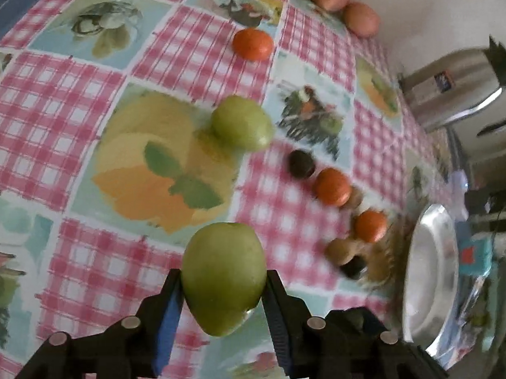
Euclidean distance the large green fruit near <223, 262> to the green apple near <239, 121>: 0.110 metres.
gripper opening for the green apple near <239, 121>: 0.047 metres.
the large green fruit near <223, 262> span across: 0.035 metres.
